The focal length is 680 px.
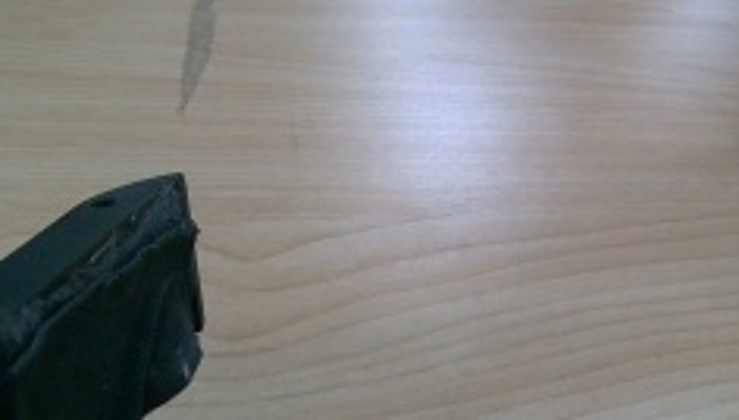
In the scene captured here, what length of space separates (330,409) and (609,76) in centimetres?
19.1

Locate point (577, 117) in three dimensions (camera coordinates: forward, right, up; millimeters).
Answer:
(247, 79, 35)

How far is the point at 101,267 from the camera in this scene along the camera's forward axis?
73mm

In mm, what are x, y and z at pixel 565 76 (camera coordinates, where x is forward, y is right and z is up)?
(270, 80, 55)

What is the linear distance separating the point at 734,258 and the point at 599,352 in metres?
0.064

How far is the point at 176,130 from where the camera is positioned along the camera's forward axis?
221mm

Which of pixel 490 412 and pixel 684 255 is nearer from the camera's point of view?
pixel 490 412

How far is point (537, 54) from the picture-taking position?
281mm

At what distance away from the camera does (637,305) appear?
0.179 m

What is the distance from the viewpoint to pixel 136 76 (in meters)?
0.241

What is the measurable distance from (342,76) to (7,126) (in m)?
0.106

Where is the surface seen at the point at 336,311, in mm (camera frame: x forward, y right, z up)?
(172, -7, -25)

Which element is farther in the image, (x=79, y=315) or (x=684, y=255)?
(x=684, y=255)

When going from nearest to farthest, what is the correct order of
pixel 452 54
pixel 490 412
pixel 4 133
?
pixel 490 412 → pixel 4 133 → pixel 452 54

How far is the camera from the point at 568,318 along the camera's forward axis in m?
0.174

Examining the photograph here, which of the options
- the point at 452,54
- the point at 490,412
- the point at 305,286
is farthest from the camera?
the point at 452,54

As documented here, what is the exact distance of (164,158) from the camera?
211 mm

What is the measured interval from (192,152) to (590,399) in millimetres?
135

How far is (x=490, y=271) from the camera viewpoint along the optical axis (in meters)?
0.185

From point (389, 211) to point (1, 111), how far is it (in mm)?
122

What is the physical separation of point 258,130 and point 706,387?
0.152 m

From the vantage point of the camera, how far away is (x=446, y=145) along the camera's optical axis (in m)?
0.227

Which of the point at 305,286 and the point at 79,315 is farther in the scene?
the point at 305,286
